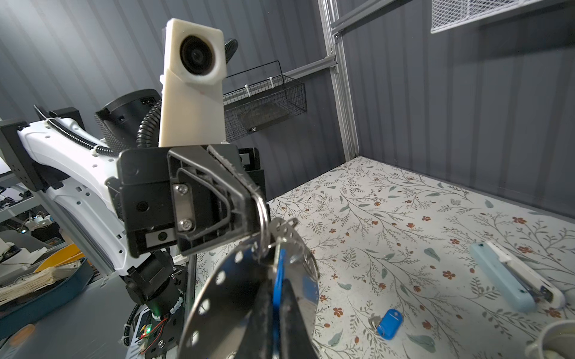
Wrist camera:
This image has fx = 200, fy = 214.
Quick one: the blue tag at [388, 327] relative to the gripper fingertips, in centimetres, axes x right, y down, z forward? [17.2, 16.9, 21.5]
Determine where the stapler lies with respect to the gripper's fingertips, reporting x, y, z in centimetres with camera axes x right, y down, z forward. [34.2, 8.8, 20.0]
